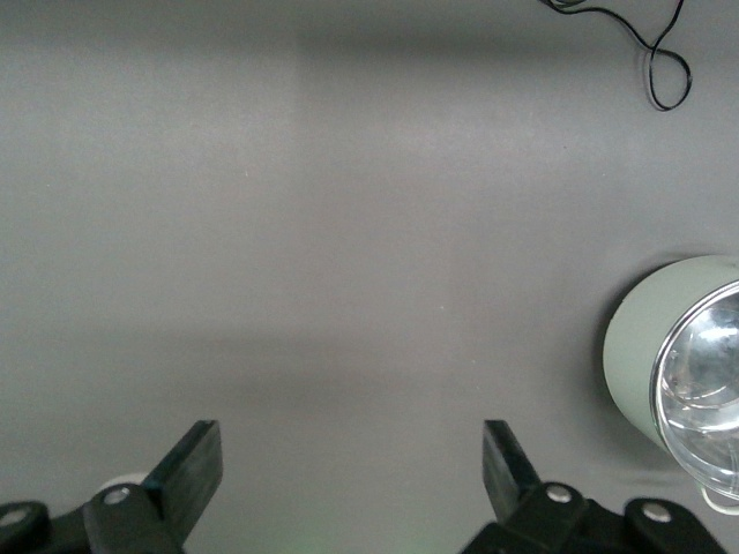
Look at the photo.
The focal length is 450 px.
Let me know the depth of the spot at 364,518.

65.2 cm

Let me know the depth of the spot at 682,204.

56.0 cm

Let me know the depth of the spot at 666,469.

61.5 cm

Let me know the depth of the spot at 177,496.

12.0 cm

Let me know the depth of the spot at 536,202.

56.9 cm

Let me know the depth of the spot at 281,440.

63.8 cm

